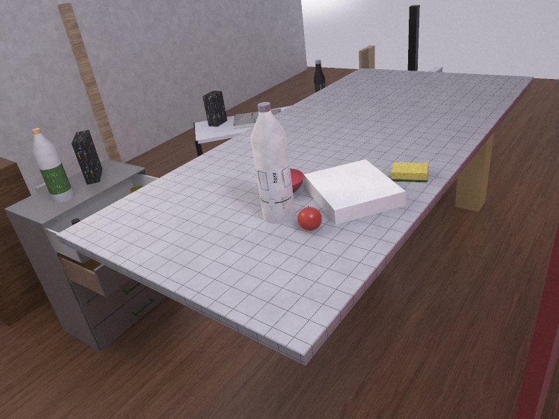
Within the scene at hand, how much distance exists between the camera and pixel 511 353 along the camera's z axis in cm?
184.0

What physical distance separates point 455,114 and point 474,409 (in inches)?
42.86

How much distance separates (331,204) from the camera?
1.16 meters

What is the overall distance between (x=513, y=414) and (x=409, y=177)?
0.99 meters

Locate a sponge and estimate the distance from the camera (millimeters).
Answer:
(409, 172), 1293 millimeters

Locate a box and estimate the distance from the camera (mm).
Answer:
(353, 191), 1205 mm

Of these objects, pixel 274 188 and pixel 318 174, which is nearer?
pixel 274 188

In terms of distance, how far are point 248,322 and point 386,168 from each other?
72.9cm

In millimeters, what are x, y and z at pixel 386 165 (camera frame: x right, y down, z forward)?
(335, -136, 1414)

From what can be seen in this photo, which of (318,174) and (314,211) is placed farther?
(318,174)

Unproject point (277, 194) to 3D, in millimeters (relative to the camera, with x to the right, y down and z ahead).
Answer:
(-4, -38, 1152)

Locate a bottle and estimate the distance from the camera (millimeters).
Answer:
(272, 167), 1113 millimeters

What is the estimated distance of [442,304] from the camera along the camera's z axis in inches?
83.36

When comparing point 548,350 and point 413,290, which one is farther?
point 413,290

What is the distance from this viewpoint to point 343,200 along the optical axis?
117.0 cm

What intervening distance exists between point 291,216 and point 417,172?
0.39 metres

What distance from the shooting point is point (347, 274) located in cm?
98.4

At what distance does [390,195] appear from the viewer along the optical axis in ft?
3.83

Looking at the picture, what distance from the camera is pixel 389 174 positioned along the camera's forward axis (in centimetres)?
136.4

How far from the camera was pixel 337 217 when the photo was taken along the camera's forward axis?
115.0 cm
